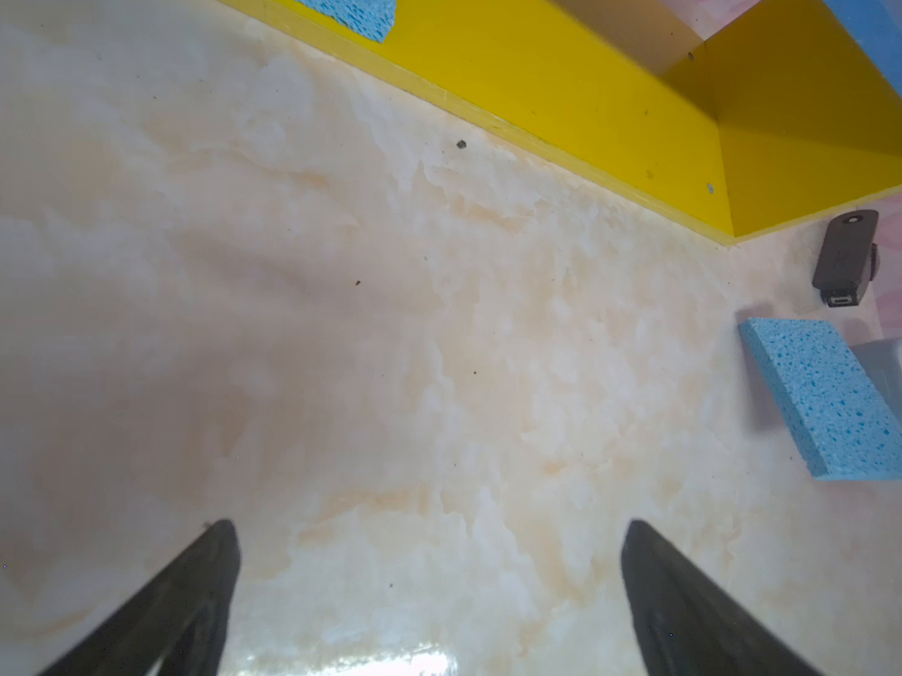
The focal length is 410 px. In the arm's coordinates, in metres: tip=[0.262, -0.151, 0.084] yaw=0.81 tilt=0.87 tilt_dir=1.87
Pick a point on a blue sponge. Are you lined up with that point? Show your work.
Blue sponge: at (840, 421)
Going straight down, the gripper lands at: (321, 500)
Offset right in the image ≈ 0.372 m
Offset up in the image ≈ 0.028 m
Image right, in the arm's axes = (cos(yaw), sin(yaw)) = (cos(0.81), sin(0.81)) = (0.689, 0.724)
Image up, in the arm's axes = (-sin(yaw), cos(yaw)) = (-0.724, 0.689)
Move = offset right × image right + offset up × image up = 0.372 × (0.689, 0.724) + 0.028 × (-0.724, 0.689) = (0.236, 0.289) m
Target = tip + move = (0.262, -0.151) + (0.236, 0.289) = (0.498, 0.138) m
Distance to move = √(0.236² + 0.289²) = 0.373 m
Lined up (within 0.02 m)? 0.373 ≥ 0.02, so no
